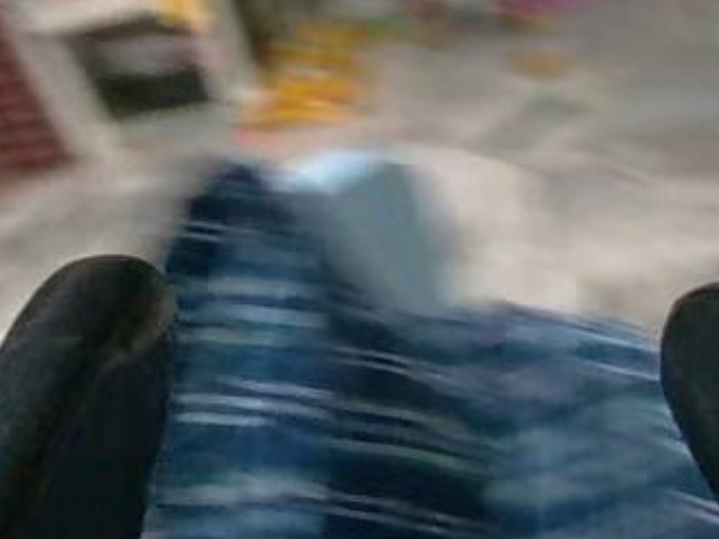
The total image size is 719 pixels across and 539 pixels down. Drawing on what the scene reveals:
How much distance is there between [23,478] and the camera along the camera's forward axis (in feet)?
0.20

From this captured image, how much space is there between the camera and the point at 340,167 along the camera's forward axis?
491 millimetres

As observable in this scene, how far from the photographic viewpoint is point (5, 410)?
0.07 meters

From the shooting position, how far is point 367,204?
1.648 feet

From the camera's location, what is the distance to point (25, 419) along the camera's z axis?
0.218ft

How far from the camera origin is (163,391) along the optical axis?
94 mm

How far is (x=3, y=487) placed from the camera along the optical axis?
61 mm

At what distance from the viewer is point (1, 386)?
0.230 ft
